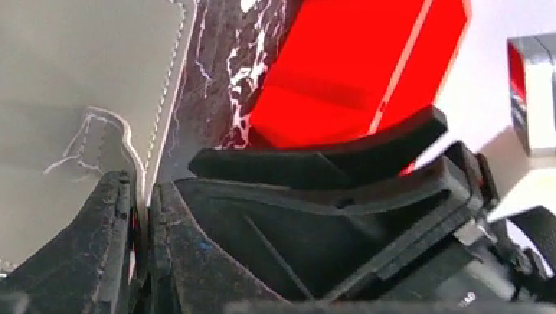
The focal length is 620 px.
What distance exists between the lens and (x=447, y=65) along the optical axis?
48.2 centimetres

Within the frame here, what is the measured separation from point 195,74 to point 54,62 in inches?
5.93

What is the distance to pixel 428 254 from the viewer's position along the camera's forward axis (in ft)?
0.83

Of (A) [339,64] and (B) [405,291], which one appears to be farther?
(A) [339,64]

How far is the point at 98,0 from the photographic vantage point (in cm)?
18.0

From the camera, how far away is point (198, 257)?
9.4 centimetres

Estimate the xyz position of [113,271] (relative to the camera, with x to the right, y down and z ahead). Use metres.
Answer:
(-0.023, 0.016, 0.087)

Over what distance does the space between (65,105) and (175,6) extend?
0.153 ft

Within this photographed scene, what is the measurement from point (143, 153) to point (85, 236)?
0.09 meters

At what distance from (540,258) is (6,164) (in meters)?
0.19

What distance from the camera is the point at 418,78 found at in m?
0.48

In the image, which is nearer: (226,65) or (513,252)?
(513,252)

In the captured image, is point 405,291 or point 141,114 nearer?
point 141,114

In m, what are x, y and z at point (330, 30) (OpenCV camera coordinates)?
(0.031, -0.079, 0.400)

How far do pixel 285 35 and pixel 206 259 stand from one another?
0.33m

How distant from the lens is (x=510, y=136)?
0.27 meters

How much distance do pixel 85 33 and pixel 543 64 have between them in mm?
164

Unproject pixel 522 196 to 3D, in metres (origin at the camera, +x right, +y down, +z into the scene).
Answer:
(0.089, 0.014, 0.257)

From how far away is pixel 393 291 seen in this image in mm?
260

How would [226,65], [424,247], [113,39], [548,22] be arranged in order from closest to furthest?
[113,39]
[424,247]
[226,65]
[548,22]

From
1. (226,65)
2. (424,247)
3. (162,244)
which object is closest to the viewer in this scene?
(162,244)

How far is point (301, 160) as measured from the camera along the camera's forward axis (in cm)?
31.0

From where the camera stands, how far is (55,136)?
185 mm
